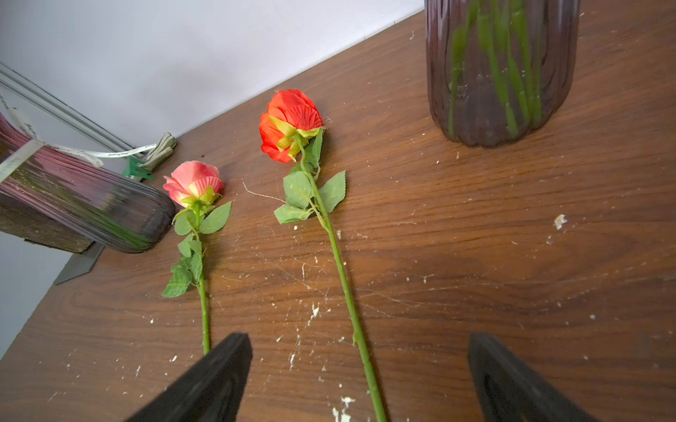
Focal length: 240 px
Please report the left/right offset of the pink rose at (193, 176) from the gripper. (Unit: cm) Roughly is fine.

22 centimeters left

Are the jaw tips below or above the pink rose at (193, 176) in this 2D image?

below

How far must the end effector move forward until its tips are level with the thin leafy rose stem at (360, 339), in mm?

51 millimeters

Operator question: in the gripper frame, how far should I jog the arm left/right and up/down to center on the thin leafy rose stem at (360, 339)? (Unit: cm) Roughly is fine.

1 centimeter right / 6 centimeters down

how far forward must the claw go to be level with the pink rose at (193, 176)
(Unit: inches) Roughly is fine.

10 inches

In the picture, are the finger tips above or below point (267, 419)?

above

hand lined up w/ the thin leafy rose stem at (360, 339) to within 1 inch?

no

